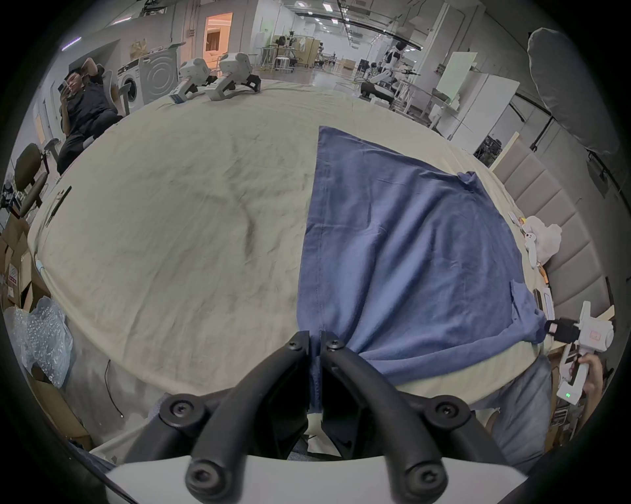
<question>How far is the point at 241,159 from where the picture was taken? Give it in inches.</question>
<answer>The distance between the lens and the point at 241,159 is 10.1 in.</answer>
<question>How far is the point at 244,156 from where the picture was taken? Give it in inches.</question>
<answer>The distance between the lens and the point at 244,156 is 10.3 in.</answer>
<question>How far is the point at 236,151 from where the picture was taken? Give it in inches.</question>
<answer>The distance between the lens and the point at 236,151 is 10.5 in.</answer>
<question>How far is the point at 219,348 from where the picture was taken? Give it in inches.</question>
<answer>The distance between the lens and the point at 219,348 is 5.2 in.</answer>
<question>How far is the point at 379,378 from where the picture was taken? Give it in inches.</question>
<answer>The distance between the lens and the point at 379,378 is 2.4 in.</answer>
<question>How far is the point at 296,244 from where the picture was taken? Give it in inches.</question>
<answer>The distance between the lens and the point at 296,244 is 7.8 in.</answer>
